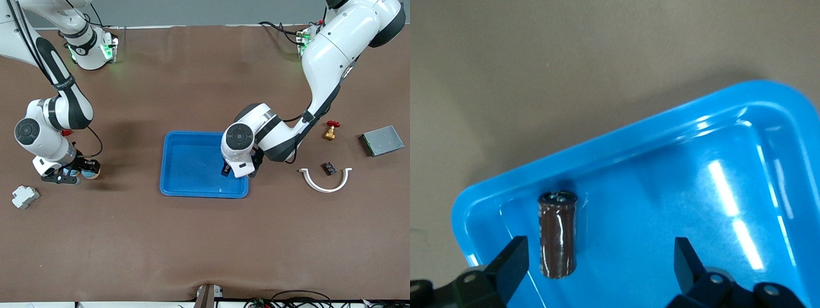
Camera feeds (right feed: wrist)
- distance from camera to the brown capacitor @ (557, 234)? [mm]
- 181 mm.
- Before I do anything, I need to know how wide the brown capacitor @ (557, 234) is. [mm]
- 25 mm.
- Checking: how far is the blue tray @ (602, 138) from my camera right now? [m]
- 0.155 m.
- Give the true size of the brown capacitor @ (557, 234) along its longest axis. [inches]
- 2.6 in.
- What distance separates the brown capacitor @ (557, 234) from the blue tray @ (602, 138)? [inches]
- 3.2 in.
